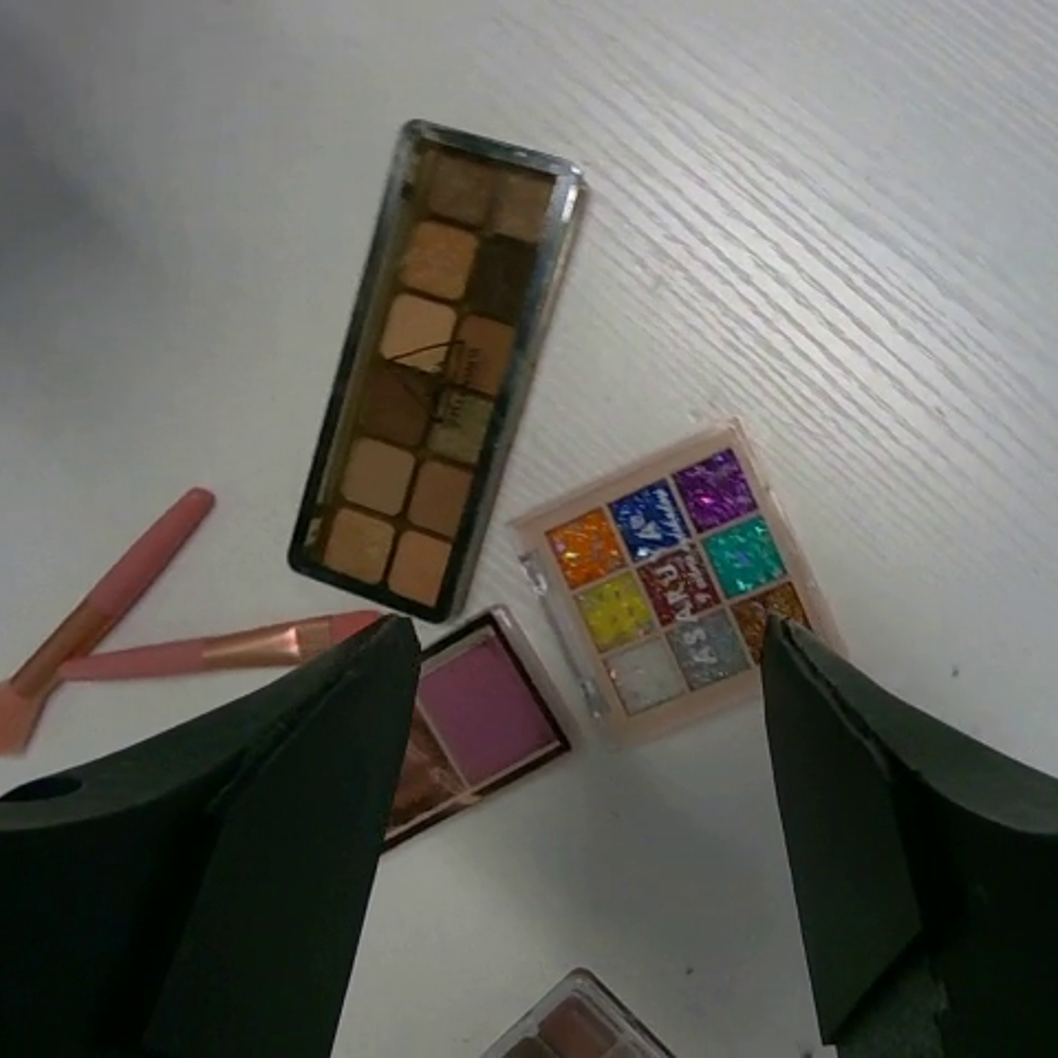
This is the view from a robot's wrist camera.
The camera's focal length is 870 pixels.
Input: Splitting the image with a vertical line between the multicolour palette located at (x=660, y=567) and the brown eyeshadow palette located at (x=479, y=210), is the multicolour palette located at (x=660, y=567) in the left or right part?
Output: right
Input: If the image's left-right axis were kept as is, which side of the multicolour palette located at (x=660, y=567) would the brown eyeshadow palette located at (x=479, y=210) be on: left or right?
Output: left
